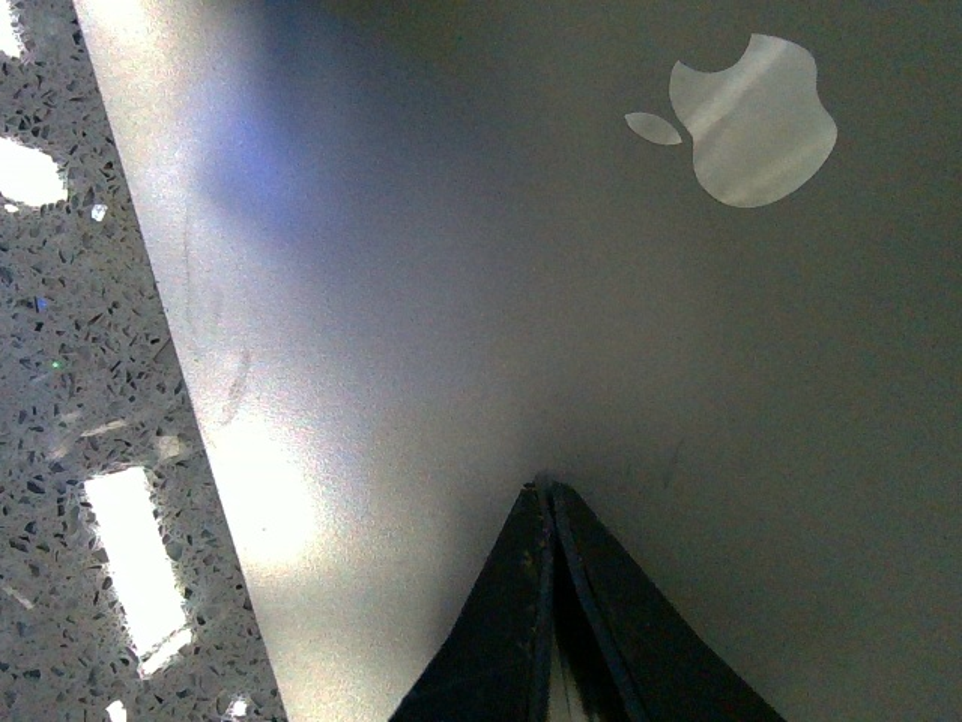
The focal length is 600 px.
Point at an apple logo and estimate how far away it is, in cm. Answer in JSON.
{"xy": [756, 119], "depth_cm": 10.6}
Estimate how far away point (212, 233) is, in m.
0.107
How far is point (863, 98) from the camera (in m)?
0.106
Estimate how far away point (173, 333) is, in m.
0.109
